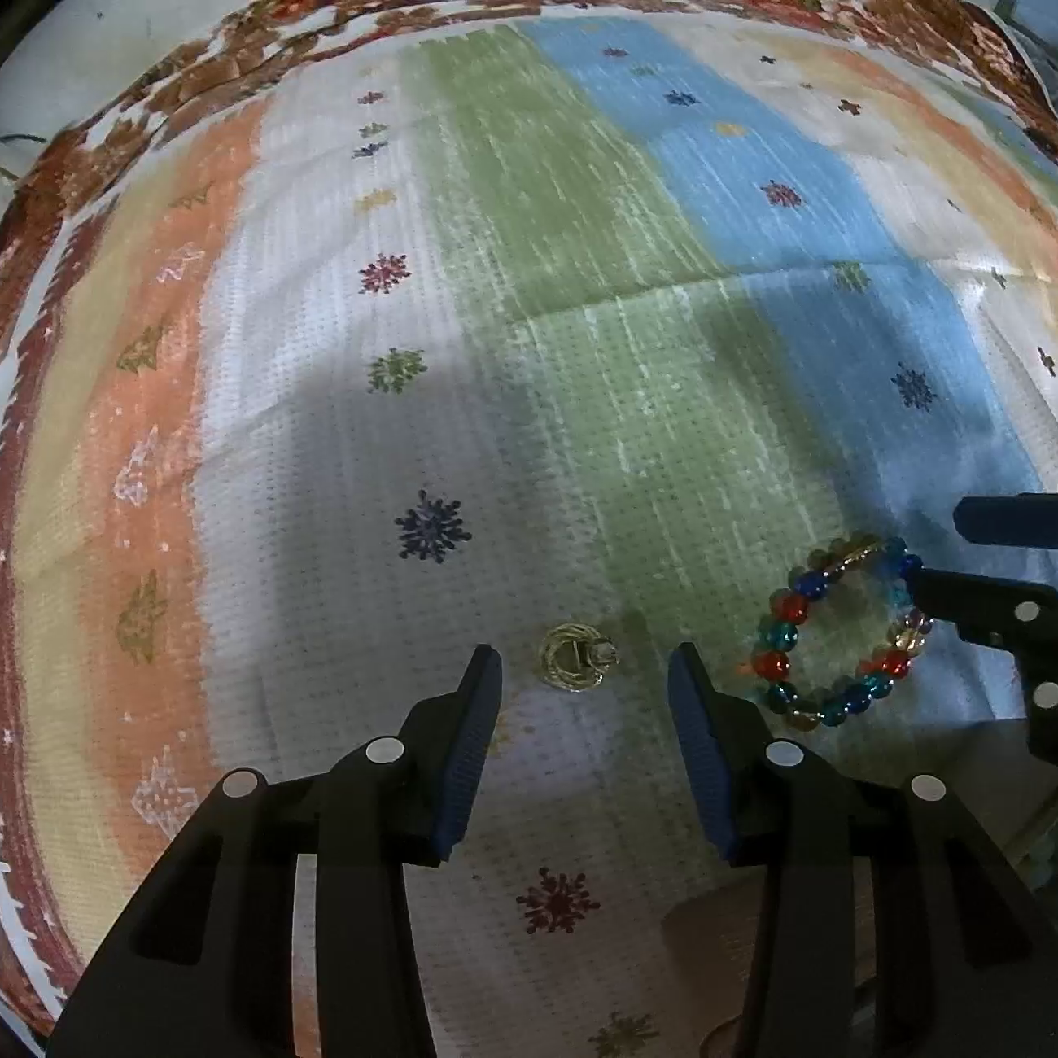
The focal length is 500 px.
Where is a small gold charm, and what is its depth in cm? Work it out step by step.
Location: (576, 655)
Opposite edges: (541, 650), (613, 665)
Size in the image = sqrt((613 - 541)^2 + (665 - 650)^2) = 74 px
Physical size: about 2.1 cm
Distance = focal length * physical size / size in the image = 500 * 2.1 / 74 = 14.2 cm
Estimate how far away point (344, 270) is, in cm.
17.4
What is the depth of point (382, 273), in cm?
17.3
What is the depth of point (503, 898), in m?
0.11
